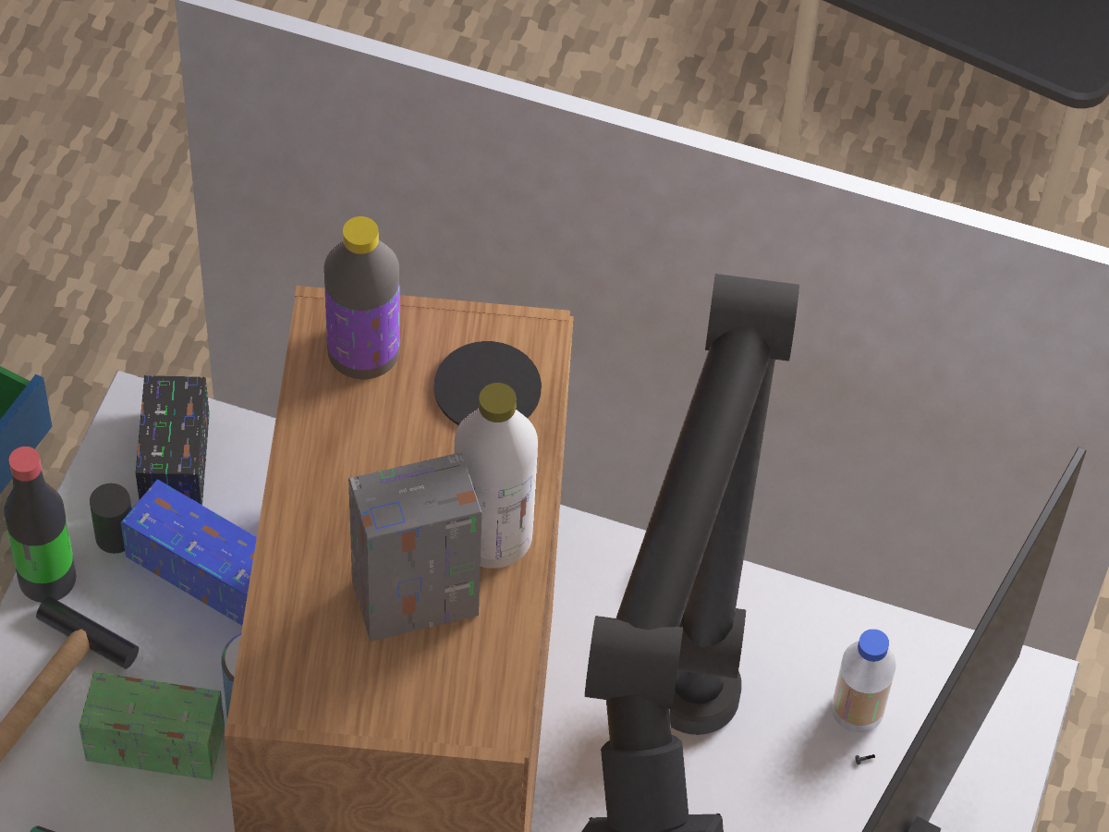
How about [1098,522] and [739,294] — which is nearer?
[739,294]

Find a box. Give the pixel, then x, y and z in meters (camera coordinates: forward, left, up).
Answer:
(191, 548), at (3.260, 0.372, -0.136)

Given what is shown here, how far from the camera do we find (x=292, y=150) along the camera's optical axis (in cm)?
346.1

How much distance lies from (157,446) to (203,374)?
991 mm

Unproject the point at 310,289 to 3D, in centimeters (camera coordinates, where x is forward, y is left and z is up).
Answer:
(286.4, 22.0, 11.4)

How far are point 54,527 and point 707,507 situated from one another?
2.606ft

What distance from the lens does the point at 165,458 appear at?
3.316 meters

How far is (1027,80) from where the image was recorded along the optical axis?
4059 millimetres

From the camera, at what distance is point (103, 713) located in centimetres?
314.7

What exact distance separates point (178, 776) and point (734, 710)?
1.858ft

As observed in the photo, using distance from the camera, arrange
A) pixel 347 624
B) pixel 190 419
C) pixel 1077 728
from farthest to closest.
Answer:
pixel 1077 728
pixel 190 419
pixel 347 624

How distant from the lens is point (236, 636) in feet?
10.335

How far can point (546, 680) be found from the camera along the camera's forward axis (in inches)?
128.78

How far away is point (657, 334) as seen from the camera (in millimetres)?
3518

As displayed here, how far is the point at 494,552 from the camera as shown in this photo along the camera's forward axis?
2.689 m

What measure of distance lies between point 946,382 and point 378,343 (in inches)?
33.98

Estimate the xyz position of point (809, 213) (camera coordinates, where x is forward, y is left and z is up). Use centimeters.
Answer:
(325.5, -26.1, 20.8)

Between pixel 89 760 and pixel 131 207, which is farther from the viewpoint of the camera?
pixel 131 207
